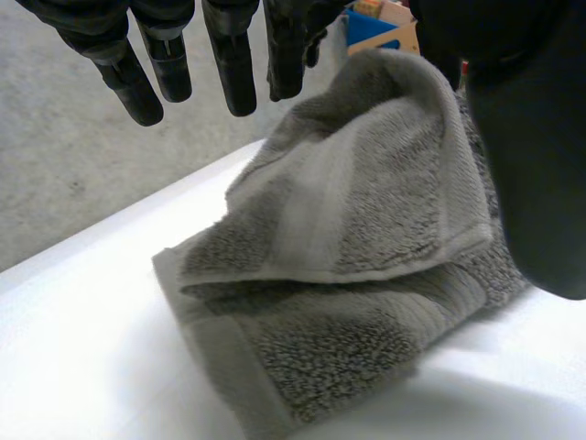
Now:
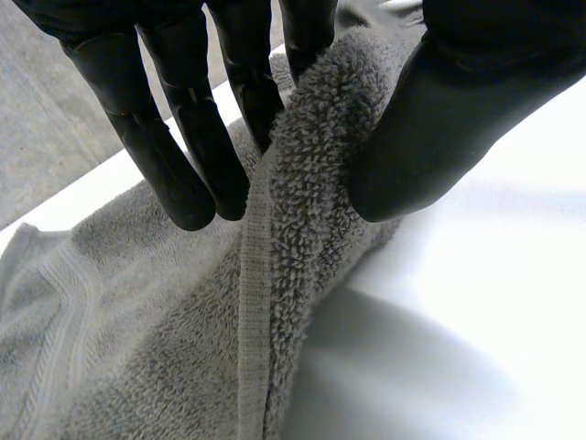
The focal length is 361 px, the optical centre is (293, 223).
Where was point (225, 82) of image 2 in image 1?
[154, 193]
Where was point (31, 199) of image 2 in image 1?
out of view
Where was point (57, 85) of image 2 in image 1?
out of view
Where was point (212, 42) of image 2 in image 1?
[143, 152]
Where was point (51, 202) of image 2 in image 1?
out of view
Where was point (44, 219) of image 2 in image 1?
out of view
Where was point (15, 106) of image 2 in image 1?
out of view
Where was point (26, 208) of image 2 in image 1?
out of view
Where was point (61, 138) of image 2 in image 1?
out of view
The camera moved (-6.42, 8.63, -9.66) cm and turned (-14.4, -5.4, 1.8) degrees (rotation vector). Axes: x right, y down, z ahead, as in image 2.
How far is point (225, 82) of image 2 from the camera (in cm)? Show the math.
Match in image 1: (154, 193)
Lens distortion: small
Corrected for the turn = (154, 193) rotated by (14.4, 5.4, -1.8) degrees = (184, 104)
Shift in x = 184 - 225 = -41 px
Pixels from centre = 184 - 293 = -109 px
Depth = (focal length * move right - pixels from centre * move ahead) / shift = (361 * (-6.42) - (-109) * (-9.66)) / (-41) = (-2317.62 - 1052.94) / (-41) = -3370.56 / (-41) = 82.2 cm
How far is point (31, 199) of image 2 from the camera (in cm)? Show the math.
Match in image 1: out of view, so can't triangulate
Depth: about 60.4 cm
